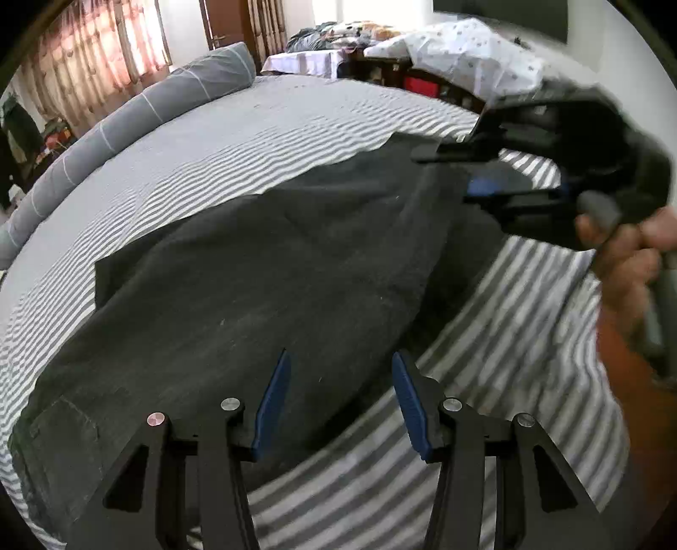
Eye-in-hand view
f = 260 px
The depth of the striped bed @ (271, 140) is 0.35 metres.
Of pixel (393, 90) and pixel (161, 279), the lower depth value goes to pixel (161, 279).
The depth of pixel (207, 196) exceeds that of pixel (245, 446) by 0.21 metres.
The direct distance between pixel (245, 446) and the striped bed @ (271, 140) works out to 0.41 metres.
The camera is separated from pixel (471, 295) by 0.18 metres.
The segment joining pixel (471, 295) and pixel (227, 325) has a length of 0.18 metres.
